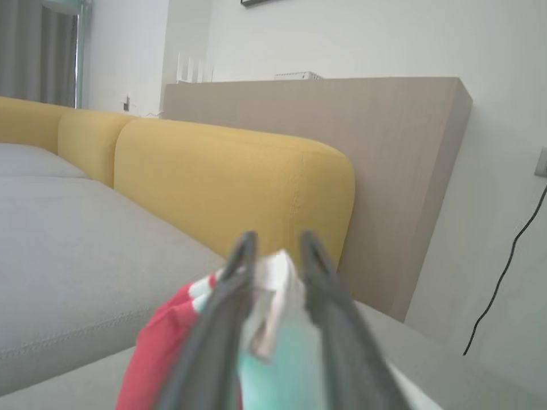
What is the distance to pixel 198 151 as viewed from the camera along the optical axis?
2.934 feet

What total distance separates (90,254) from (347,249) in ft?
2.213

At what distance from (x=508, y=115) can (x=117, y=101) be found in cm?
236.7

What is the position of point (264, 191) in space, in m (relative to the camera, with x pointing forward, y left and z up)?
(0.691, 0.021, 0.033)

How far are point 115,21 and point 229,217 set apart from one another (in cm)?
221.7

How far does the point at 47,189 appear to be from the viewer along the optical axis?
969 mm

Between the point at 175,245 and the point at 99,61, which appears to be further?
the point at 99,61

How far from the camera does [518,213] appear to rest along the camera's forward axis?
807mm

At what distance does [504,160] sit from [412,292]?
51.6cm

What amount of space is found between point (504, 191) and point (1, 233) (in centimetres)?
133.2

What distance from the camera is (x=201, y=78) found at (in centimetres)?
178.4

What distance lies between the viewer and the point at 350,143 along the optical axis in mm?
845

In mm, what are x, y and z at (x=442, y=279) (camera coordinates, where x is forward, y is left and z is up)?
(946, -591, -262)

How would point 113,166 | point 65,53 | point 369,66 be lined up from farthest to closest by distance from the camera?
point 65,53 → point 113,166 → point 369,66

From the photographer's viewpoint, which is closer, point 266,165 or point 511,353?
point 266,165

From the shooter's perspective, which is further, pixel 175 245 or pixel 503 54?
pixel 503 54

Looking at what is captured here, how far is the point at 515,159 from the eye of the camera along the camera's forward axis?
0.811 metres

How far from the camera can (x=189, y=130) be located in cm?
100.0

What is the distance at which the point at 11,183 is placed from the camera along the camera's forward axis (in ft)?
3.179

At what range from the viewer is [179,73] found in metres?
1.676

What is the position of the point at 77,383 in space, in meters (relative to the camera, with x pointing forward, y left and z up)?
(0.284, 0.211, -0.192)

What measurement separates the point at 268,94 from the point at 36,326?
3.240 ft

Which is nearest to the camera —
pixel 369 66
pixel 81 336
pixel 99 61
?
pixel 81 336
